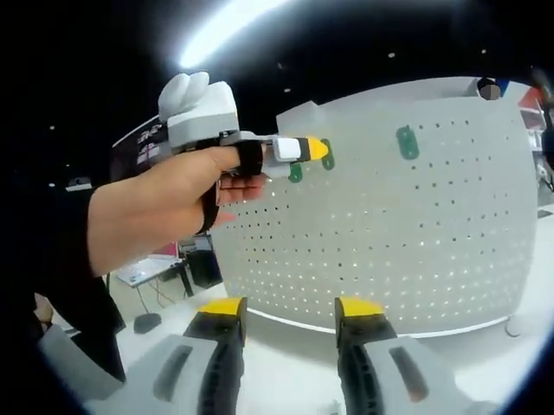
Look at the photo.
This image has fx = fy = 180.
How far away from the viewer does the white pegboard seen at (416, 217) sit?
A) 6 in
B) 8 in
B
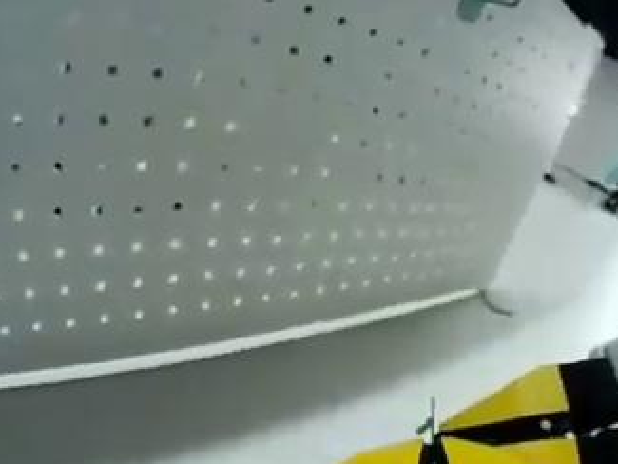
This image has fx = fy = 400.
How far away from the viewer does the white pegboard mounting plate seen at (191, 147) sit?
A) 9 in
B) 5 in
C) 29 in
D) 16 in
A
